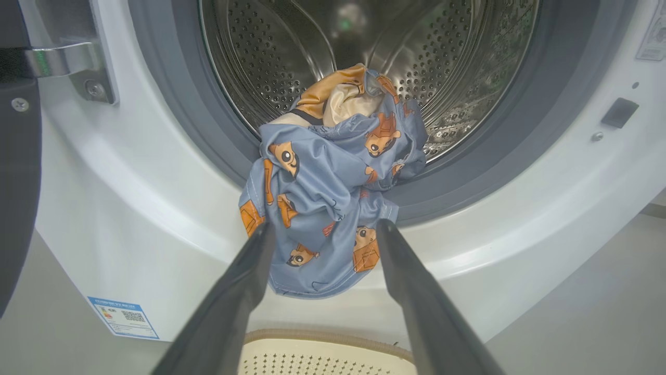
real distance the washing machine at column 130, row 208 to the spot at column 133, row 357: 0.30 meters
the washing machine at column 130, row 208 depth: 0.21 meters
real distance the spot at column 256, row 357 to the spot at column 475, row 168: 0.33 meters
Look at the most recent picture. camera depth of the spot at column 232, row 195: 0.22 meters
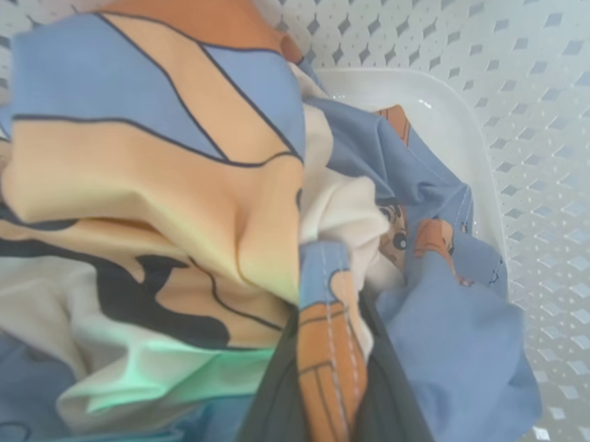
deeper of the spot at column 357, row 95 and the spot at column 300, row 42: the spot at column 357, row 95
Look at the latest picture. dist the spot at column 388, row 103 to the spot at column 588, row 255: 0.11 meters
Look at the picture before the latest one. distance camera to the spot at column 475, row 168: 0.24 meters
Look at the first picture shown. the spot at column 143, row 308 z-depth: 0.30 meters
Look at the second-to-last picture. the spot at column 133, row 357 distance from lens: 0.36 meters
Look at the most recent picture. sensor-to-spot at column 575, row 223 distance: 0.13 meters
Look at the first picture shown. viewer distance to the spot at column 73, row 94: 0.16 meters
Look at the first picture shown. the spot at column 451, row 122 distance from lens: 0.46 meters
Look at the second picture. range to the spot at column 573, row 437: 0.12 meters
